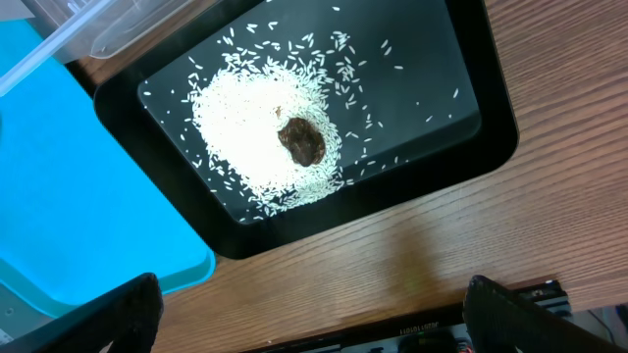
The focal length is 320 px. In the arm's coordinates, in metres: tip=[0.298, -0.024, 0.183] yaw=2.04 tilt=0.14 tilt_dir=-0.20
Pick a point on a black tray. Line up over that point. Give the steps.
Black tray: pixel (461, 88)
Where the gripper would land: (332, 100)
Gap right in the picture ≈ 0.097 m
Gap up in the picture ≈ 0.012 m
Picture right, in the arm's axes = (cos(yaw), sin(yaw)) = (cos(2.04), sin(2.04)) = (-0.452, 0.892)
Picture up, in the arm's axes = (-sin(yaw), cos(yaw)) = (-0.892, -0.452)
Move = gap right · picture right + gap up · picture up = 0.097 · (-0.452, 0.892) + 0.012 · (-0.892, -0.452) = (-0.055, 0.081) m
Target = tip + move = (0.298, -0.024) + (-0.055, 0.081) = (0.243, 0.057) m
Distance to move = √((-0.055)² + 0.081²) = 0.098 m
Lined up before the move (within 0.02 m)? 0.098 ≥ 0.02, so no
